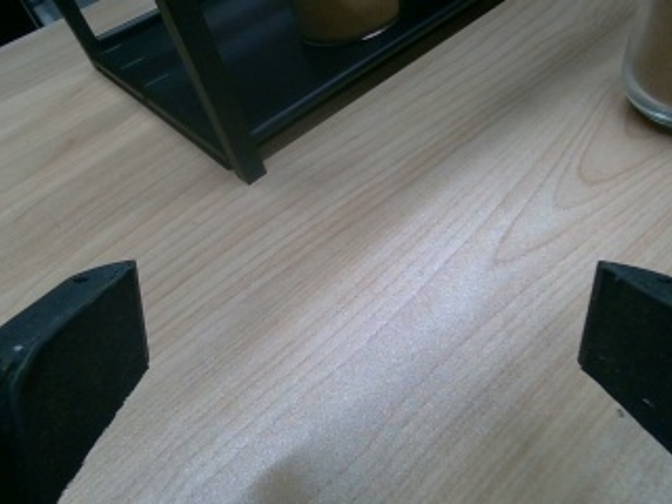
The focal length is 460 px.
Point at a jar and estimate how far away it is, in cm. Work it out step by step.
Position in the image: (339, 22)
Edges: (299, 22), (391, 22)
Span in pixels = 391 - 299 = 92 px
True span ~ 4.5 cm
Depth = focal length * true span / span in pixels = 460 * 4.5 / 92 = 22.5 cm
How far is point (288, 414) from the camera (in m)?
0.116
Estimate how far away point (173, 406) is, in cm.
12.4
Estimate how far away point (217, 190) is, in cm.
18.3
